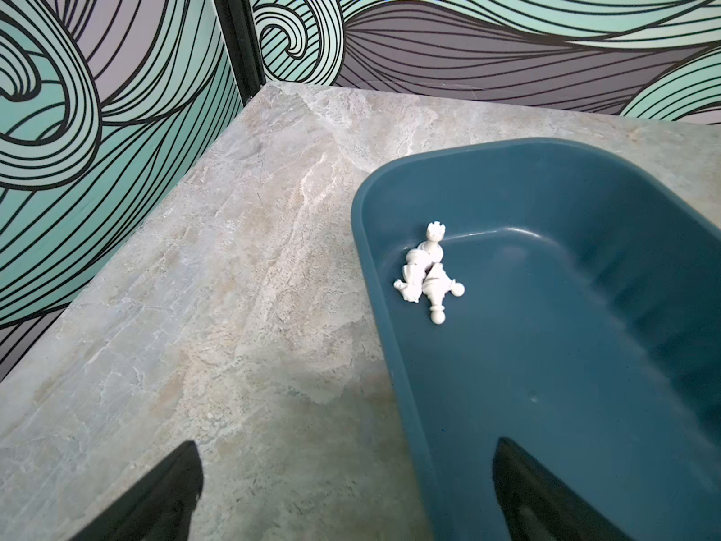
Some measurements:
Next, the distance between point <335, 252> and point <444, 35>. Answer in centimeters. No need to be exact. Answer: 28 cm
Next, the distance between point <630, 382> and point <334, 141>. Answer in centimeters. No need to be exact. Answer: 29 cm
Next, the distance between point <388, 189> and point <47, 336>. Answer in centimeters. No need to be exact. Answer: 24 cm
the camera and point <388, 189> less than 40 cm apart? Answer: yes
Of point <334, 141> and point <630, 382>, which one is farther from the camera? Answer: point <334, 141>
